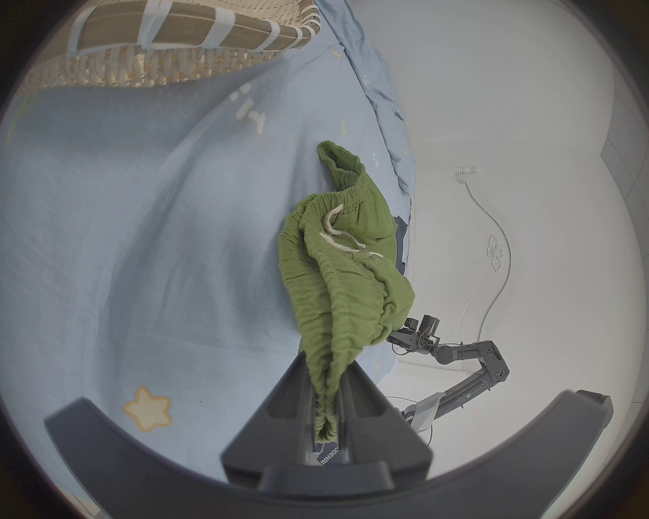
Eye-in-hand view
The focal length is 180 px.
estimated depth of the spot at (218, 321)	12 centimeters
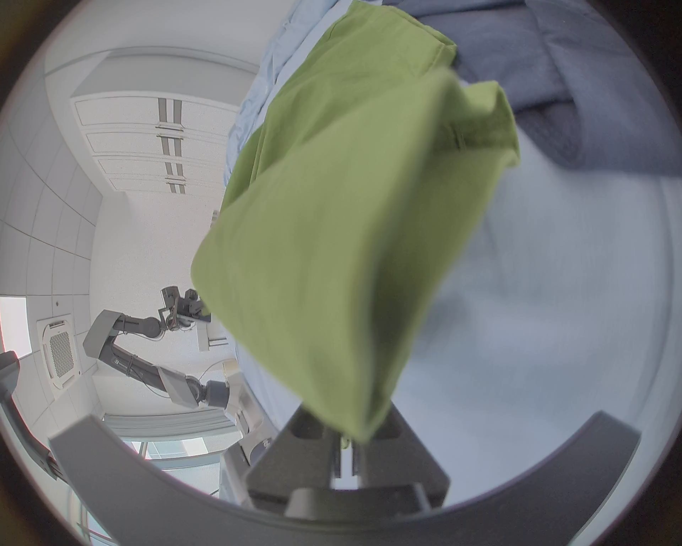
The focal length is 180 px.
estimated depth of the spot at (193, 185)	164 centimeters
